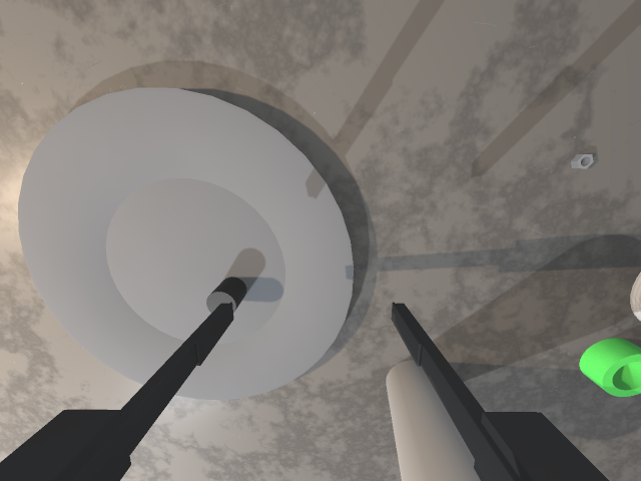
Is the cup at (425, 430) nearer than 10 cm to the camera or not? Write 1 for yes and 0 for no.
0
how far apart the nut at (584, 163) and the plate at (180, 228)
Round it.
Around 31 cm, point to point.
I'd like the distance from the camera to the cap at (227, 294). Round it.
Looks like 17 cm.
